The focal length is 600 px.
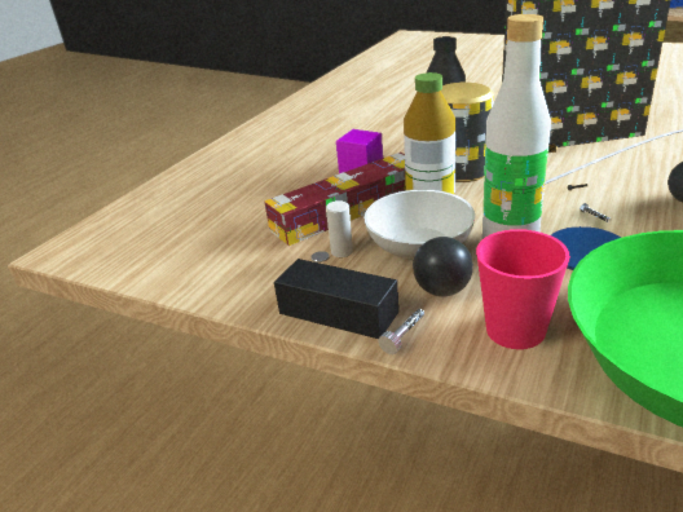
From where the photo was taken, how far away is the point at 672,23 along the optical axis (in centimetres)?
229.5

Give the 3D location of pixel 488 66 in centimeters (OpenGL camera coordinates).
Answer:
(29.4, 38.0, -119.6)

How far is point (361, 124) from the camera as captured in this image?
97.7cm

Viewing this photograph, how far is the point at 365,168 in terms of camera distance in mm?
738

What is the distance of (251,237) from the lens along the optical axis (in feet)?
2.30

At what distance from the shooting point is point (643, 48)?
778 millimetres

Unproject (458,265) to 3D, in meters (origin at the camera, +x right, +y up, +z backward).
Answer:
(0.105, -0.009, -0.539)

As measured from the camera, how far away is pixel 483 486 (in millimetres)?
1230

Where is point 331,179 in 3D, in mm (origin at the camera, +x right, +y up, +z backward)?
(-11, 91, -721)

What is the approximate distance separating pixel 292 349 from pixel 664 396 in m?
0.30

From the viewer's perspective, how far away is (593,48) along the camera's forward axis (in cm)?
77.0

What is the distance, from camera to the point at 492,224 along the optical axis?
1.991ft

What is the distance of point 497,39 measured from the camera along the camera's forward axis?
1.37m
